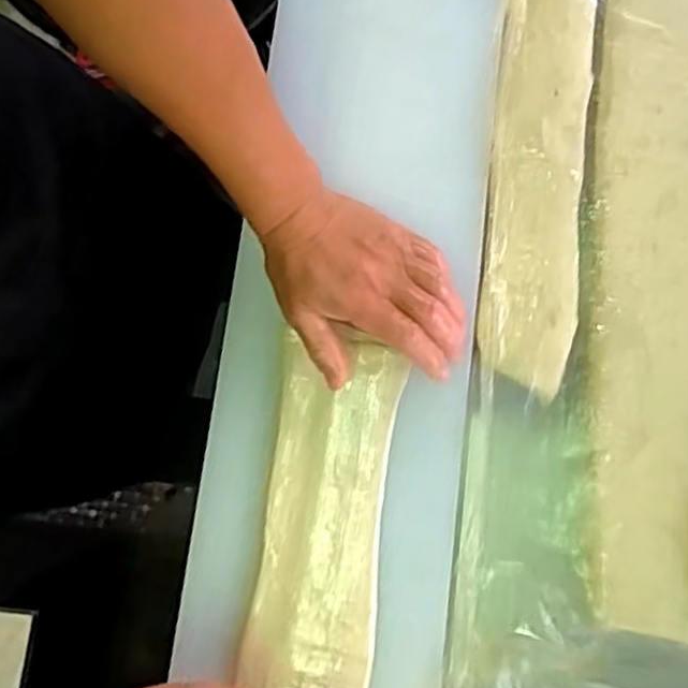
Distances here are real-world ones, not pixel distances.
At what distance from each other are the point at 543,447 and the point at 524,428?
1.8 cm

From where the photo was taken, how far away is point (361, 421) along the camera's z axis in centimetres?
53.4

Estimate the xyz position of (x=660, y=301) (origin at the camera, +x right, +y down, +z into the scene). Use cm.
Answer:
(22.9, -3.1, 50.6)

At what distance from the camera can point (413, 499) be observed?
0.531 m

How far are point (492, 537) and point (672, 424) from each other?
0.148m

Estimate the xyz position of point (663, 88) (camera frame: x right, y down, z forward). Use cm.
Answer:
(24.4, -19.3, 50.7)

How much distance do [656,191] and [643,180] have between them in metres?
0.012

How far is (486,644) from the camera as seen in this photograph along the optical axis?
0.533 m

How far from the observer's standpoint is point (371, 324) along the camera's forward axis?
1.631 ft

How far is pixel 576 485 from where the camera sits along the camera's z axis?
20.45 inches

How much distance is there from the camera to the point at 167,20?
1.174 feet

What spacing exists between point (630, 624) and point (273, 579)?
0.240 meters

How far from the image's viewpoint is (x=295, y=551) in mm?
544

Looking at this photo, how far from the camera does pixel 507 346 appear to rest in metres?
0.529

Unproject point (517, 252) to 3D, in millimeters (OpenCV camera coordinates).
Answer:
(130, -68, 528)

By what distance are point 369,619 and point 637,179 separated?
35.5cm

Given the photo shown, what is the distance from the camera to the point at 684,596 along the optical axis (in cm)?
49.8

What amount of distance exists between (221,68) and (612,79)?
306 mm
